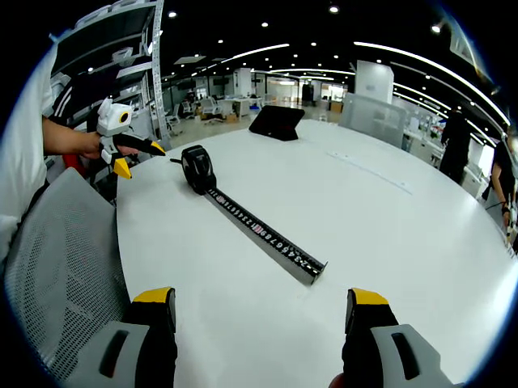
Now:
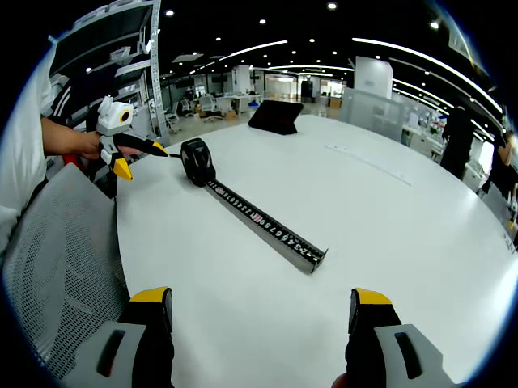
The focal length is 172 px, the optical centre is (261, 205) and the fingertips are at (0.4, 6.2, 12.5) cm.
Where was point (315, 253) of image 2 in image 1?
[315, 265]
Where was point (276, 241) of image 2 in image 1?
[276, 252]
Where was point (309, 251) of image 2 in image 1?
[309, 263]
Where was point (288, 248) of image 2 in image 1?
[288, 260]
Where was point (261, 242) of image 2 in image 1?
[261, 253]
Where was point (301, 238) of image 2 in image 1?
[301, 251]
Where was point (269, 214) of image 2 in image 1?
[269, 225]
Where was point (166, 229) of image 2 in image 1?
[166, 236]
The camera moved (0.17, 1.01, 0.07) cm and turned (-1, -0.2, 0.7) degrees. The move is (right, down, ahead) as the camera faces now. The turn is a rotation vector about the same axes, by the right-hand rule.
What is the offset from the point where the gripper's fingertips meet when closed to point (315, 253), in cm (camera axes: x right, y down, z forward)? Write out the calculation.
In image 1: (315, 265)
Lens distortion: small
Corrected for the turn = (315, 265) rotated by (1, 0.2, -0.7) degrees = (316, 261)
Disparity in y = 261 - 253 = 8 px, too small to triangulate
Depth ≈ 17.5 cm
Right of the camera ≈ 5.8 cm
Down from the camera ≈ 5.2 cm
Offset = (right, down, depth) - fingertips = (5.8, 5.2, 17.5) - (0.4, 6.2, 12.5) = (5.4, -1.0, 5.0) cm
If I closed now, would that point be between the fingertips? no
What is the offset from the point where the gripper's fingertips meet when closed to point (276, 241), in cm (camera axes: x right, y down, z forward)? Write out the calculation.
In image 1: (276, 252)
Lens distortion: small
Corrected for the turn = (276, 252) rotated by (1, 0.2, -0.7) degrees = (277, 249)
Disparity in y = 249 - 241 = 8 px, too small to triangulate
Depth ≈ 19.7 cm
Right of the camera = (x - centre x) · depth / focal length = (276 - 261) · 19.7 / 172 = 1.7 cm
Down from the camera = (y - centre y) · depth / focal length = (241 - 205) · 19.7 / 172 = 4.1 cm
Offset = (right, down, depth) - fingertips = (1.7, 4.1, 19.7) - (0.4, 6.2, 12.5) = (1.3, -2.1, 7.2) cm
If I closed now, would that point be between the fingertips? no
